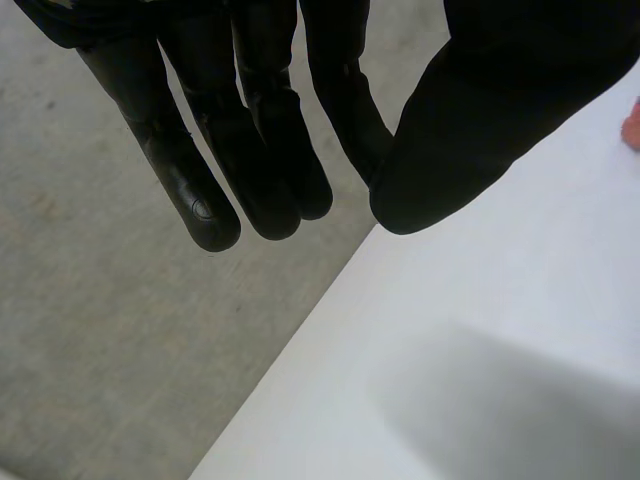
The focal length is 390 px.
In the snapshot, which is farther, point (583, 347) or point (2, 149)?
point (2, 149)

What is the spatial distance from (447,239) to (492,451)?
0.243 m

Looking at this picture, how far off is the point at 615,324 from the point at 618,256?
0.163 ft

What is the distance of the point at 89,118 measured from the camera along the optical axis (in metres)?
0.559

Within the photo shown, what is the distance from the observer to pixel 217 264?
2.015 feet

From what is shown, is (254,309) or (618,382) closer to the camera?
(618,382)

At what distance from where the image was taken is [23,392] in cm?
54.6

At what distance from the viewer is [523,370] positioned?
24.8 centimetres

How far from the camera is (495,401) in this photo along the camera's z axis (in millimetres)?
249

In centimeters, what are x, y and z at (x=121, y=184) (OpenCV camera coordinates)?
(-29.3, -8.7, 57.3)

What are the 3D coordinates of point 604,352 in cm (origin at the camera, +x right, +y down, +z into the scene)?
(15.6, 6.0, 21.5)

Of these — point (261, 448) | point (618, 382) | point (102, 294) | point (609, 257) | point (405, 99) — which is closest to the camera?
point (618, 382)

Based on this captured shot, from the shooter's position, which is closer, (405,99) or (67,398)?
(67,398)

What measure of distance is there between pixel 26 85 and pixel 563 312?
2.242 feet

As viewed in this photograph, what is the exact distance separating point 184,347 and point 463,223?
1.461 feet

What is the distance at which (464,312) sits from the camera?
1.078 ft

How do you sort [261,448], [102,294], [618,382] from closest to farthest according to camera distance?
[618,382], [261,448], [102,294]

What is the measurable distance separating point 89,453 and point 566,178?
0.701m

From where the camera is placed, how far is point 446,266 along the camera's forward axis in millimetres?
398

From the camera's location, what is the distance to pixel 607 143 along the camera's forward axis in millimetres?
319

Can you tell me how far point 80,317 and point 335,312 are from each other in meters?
0.368

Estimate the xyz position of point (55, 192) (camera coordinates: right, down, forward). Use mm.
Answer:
(-375, -72, 550)

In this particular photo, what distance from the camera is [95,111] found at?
22.10 inches
